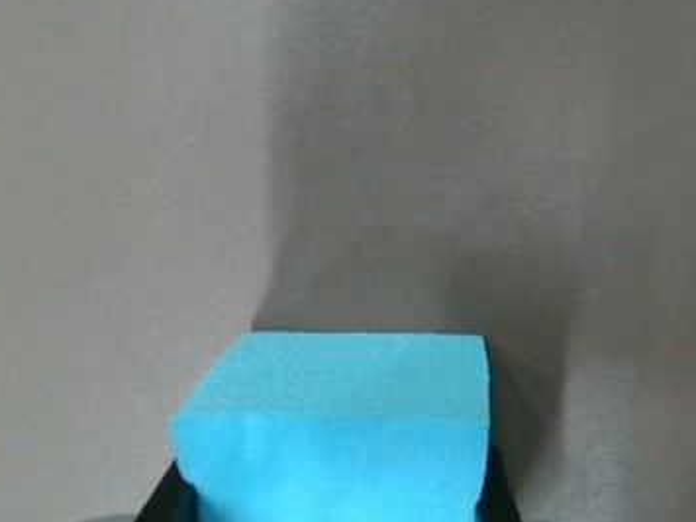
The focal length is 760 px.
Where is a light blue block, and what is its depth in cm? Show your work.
Position in the image: (332, 450)
Opposite edges: (200, 506), (475, 506)
Size in the image = 475 − 200 = 275 px
Actual size ≈ 4.8 cm
Depth = focal length × actual size ÷ size in the image = 760 × 4.8 ÷ 275 = 13.3 cm
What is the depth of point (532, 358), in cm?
18.1
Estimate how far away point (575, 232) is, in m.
0.176
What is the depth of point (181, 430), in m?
0.132
